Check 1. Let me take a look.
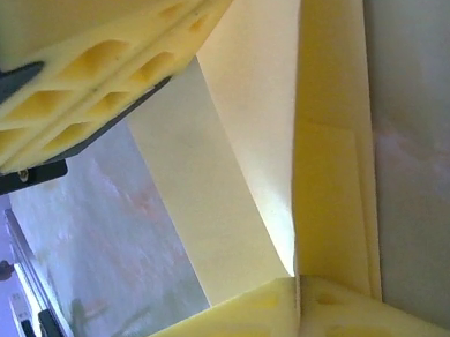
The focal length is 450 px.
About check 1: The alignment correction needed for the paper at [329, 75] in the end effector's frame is 0 in to the right and 2 in up.
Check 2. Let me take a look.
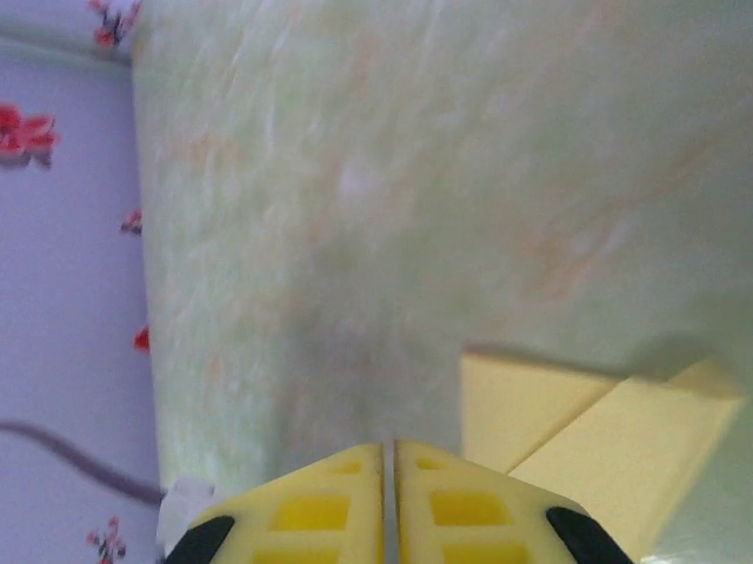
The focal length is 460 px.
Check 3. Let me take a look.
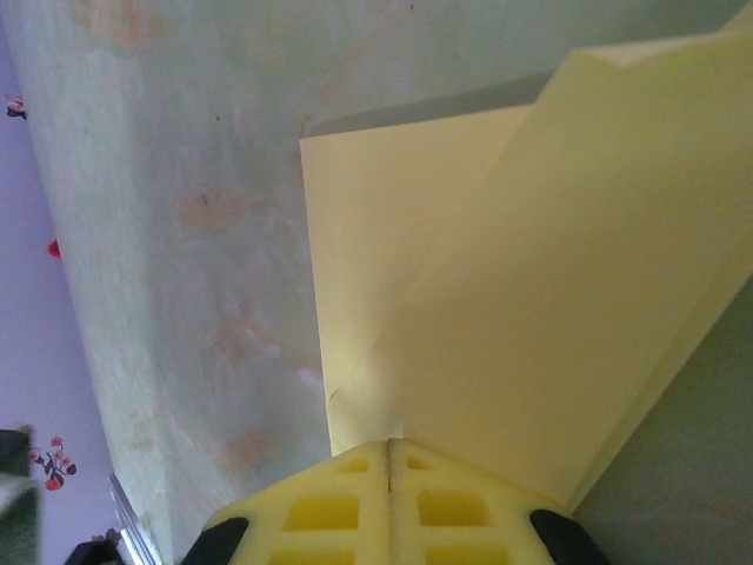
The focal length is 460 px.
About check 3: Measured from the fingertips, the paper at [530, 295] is 2 in away.
